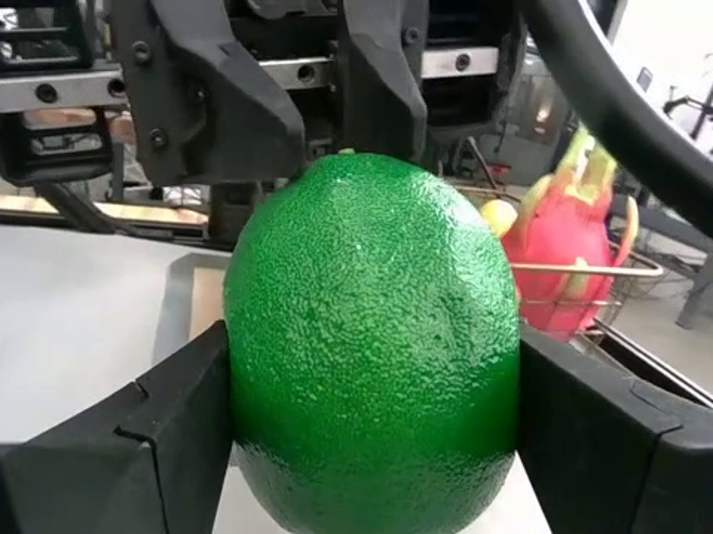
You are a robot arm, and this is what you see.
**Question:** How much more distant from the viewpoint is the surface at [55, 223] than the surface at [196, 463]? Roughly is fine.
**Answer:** 45 cm

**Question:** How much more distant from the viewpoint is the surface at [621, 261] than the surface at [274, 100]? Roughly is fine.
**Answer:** 25 cm

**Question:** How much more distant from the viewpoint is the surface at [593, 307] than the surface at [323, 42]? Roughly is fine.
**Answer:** 20 cm

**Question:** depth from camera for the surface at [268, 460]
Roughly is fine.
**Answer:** 8 cm

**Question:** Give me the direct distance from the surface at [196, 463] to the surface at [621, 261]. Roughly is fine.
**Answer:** 35 cm

